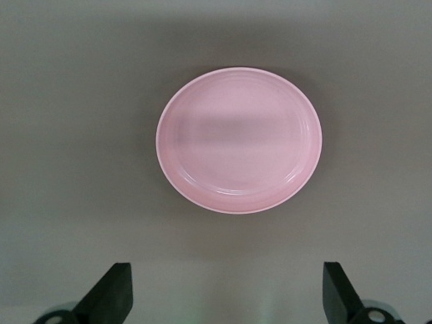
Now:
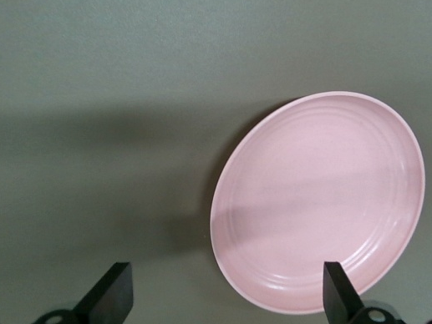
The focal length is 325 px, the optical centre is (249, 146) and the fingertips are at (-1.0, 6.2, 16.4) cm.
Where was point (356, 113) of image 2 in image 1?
[273, 84]
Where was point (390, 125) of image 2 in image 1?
[299, 98]
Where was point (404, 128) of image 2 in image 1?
[307, 102]
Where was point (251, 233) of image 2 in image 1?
[189, 147]
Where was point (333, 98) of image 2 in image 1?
[253, 72]
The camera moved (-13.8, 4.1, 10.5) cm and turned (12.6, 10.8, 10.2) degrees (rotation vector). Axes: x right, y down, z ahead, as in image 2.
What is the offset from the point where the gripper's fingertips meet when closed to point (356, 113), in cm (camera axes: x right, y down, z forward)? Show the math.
Same point in image 1: (273, 84)
Lens distortion: small
With the camera's turn undone = (273, 84) rotated by (-12.6, -10.8, -10.2) degrees = (207, 158)
Parallax in x = 207 - 356 = -149 px
Pixels from centre = 207 - 249 = -42 px
Depth = (focal length × move right - pixels from centre × move ahead) / parallax = (325 × (-13.8) - (-42) × 10.5) / (-149) = (-4485 - (-441)) / (-149) = -4044 / (-149) = 27.1 cm
Right of the camera = (x - centre x) × depth / focal length = (356 - 249) × 27.1 / 325 = 8.9 cm
Down from the camera = (y - centre y) × depth / focal length = (113 - 146) × 27.1 / 325 = -2.8 cm
Offset = (right, down, depth) - fingertips = (8.9, -2.8, 27.1) - (-1.0, 6.2, 16.4) = (9.9, -9.0, 10.7) cm
Between the fingers? no
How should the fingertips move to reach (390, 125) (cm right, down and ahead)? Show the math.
Same point in image 1: (299, 98)
Lens distortion: small
With the camera's turn undone = (299, 98) rotated by (-12.6, -10.8, -10.2) degrees = (234, 167)
Parallax in x = 234 - 390 = -156 px
Pixels from centre = 234 - 249 = -15 px
Depth = (focal length × move right - pixels from centre × move ahead) / parallax = (325 × (-13.8) - (-15) × 10.5) / (-156) = (-4485 - (-157.5)) / (-156) = -4327.5 / (-156) = 27.7 cm
Right of the camera = (x - centre x) × depth / focal length = (390 - 249) × 27.7 / 325 = 12.0 cm
Down from the camera = (y - centre y) × depth / focal length = (125 - 146) × 27.7 / 325 = -1.8 cm
Offset = (right, down, depth) - fingertips = (12.0, -1.8, 27.7) - (-1.0, 6.2, 16.4) = (13.0, -8.0, 11.3) cm
Between the fingers? no
